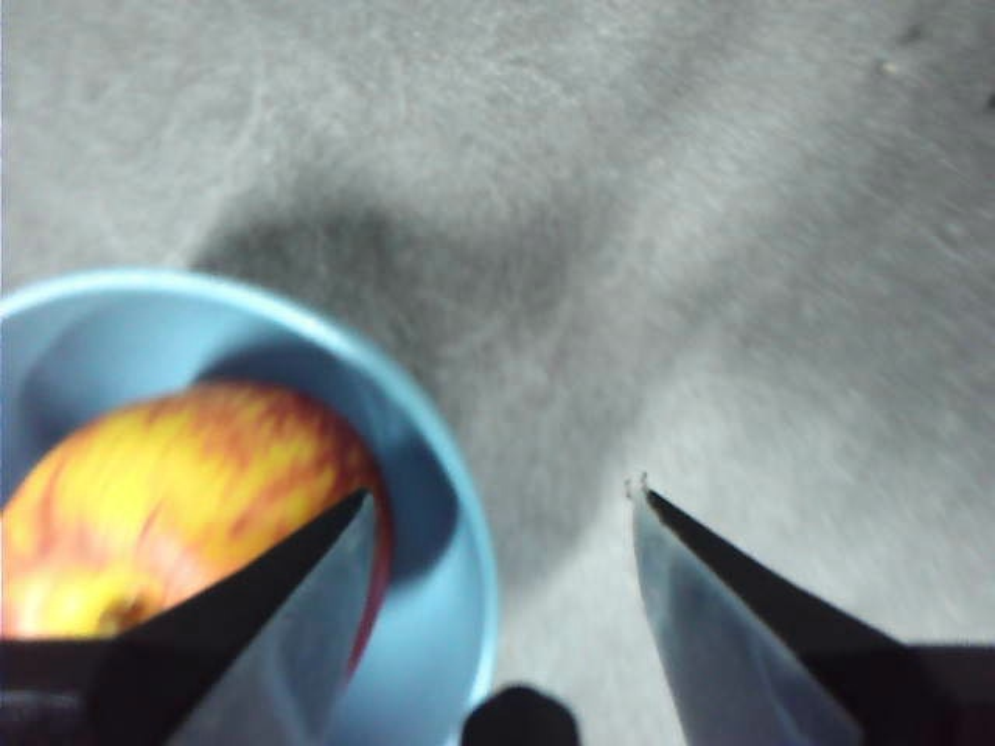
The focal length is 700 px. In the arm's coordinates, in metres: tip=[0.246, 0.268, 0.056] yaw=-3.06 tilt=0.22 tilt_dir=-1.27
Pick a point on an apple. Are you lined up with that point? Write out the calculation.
Apple: at (167, 493)
Where the gripper would land: (509, 506)
Error right in the picture ≈ -0.057 m
Error up in the picture ≈ 0.007 m
Picture right, in the arm's axes = (cos(yaw), sin(yaw)) = (cos(-3.06), sin(-3.06)) = (-0.997, -0.082)
Picture up, in the arm's axes = (-sin(yaw), cos(yaw)) = (0.082, -0.997)
Move = error right * picture right + error up * picture up = -0.057 * (-0.997, -0.082) + 0.007 * (0.082, -0.997) = (0.057, -0.002) m
Goal = tip + move = (0.246, 0.268) + (0.057, -0.002) = (0.303, 0.266) m
Distance to move = sqrt(0.057^2 + (-0.002)^2) = 0.057 m
Lined up (within 0.02 m)? 0.057 >= 0.02, so no
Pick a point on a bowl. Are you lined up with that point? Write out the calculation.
Bowl: at (101, 341)
Where the gripper would land: (509, 506)
Error right in the picture ≈ -0.090 m
Error up in the picture ≈ 0.026 m
Picture right, in the arm's axes = (cos(yaw), sin(yaw)) = (cos(-3.06), sin(-3.06)) = (-0.997, -0.082)
Picture up, in the arm's axes = (-sin(yaw), cos(yaw)) = (0.082, -0.997)
Move = error right * picture right + error up * picture up = -0.090 * (-0.997, -0.082) + 0.026 * (0.082, -0.997) = (0.092, -0.019) m
Goal = tip + move = (0.246, 0.268) + (0.092, -0.019) = (0.338, 0.249) m
Distance to move = sqrt(0.092^2 + (-0.019)^2) = 0.094 m
Lined up (within 0.02 m)? 0.094 >= 0.02, so no
